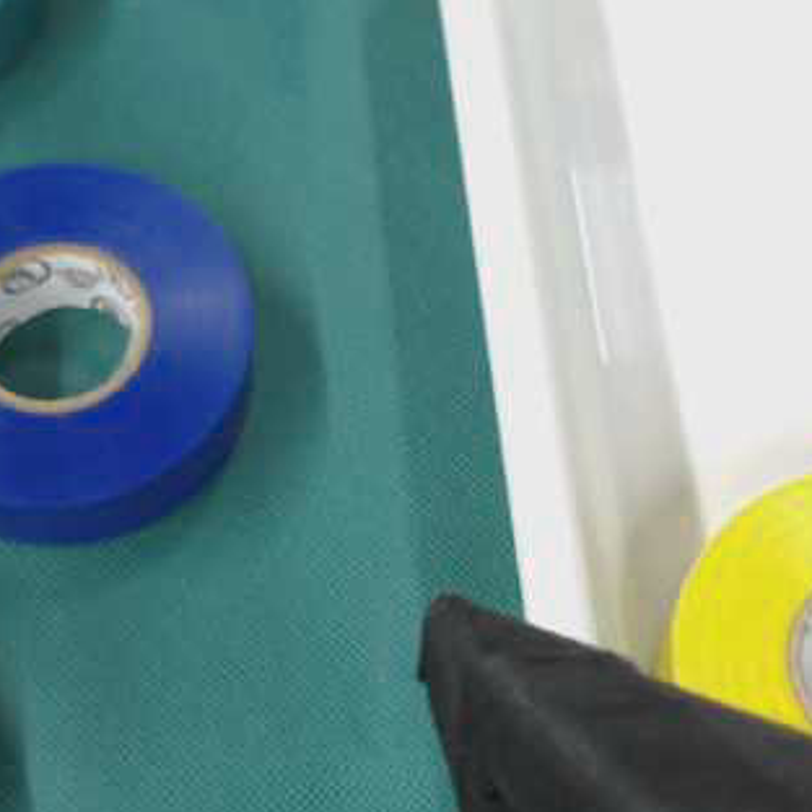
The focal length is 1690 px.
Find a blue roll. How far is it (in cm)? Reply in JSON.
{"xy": [24, 245], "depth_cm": 32.4}
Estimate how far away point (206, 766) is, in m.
0.30
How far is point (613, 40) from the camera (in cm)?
35.6
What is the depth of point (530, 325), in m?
0.28
